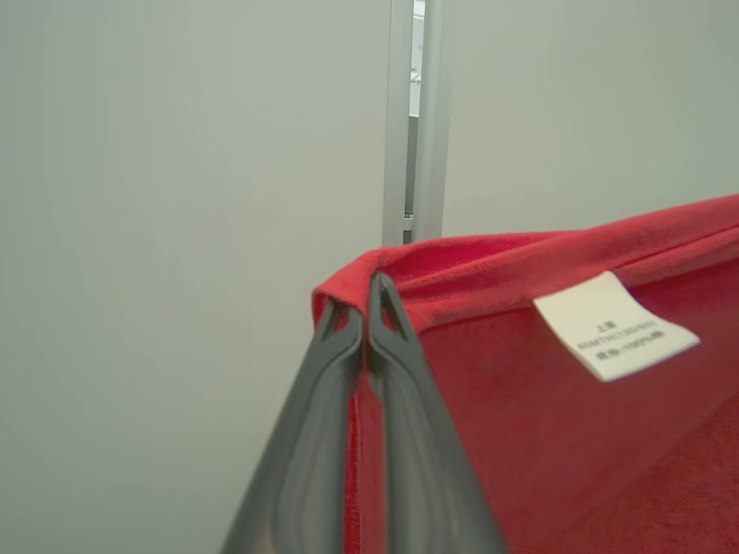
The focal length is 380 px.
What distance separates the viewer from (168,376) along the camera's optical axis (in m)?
0.407

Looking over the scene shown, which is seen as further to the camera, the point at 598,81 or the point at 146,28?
the point at 598,81

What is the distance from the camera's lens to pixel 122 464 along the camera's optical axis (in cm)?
40.9

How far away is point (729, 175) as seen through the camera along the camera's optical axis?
0.576m

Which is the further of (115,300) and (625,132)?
(625,132)

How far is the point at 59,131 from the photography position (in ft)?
1.100

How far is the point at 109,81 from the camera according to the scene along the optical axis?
0.339 meters

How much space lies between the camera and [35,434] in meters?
0.375

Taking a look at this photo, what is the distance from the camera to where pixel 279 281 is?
1.398 feet

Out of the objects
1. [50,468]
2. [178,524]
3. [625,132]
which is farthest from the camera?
[625,132]

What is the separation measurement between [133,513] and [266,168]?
43.0cm

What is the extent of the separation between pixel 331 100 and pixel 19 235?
1.129 ft

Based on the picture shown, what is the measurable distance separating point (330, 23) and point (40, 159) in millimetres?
318

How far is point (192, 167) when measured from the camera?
0.374 m

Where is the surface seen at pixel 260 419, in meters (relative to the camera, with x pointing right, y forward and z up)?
(-0.130, 0.451, -0.171)

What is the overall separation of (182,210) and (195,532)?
1.288 ft

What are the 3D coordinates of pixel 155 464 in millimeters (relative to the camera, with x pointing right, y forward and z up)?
(-245, 421, -215)

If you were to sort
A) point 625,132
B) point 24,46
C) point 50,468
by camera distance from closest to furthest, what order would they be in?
point 24,46
point 50,468
point 625,132

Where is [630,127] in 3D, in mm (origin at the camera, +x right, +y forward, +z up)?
(351, 499, 201)

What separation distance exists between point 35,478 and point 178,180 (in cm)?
36.4

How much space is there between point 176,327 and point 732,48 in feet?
2.659

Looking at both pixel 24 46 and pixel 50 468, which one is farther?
pixel 50 468

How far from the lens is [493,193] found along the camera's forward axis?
0.475m
